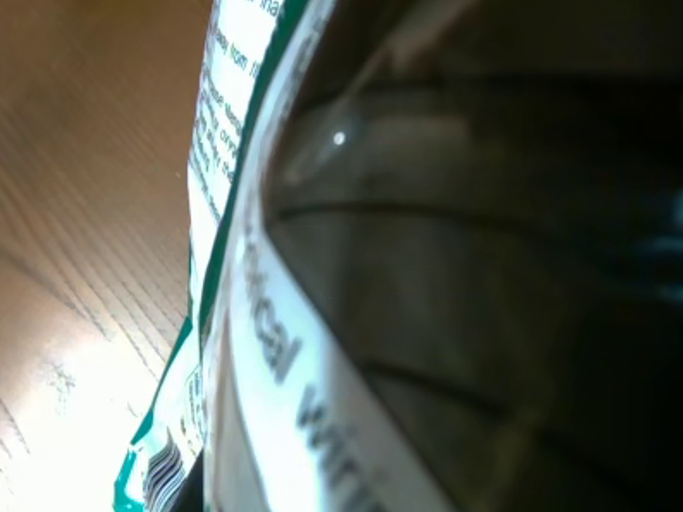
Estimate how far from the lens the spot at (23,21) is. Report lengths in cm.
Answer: 32.7 centimeters
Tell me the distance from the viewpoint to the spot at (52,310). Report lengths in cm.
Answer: 31.2 centimeters
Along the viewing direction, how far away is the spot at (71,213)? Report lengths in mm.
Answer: 317 millimeters
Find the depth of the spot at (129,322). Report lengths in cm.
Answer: 31.3 centimeters
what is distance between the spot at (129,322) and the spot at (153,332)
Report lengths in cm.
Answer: 1.6 centimeters
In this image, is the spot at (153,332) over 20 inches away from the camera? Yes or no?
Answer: no
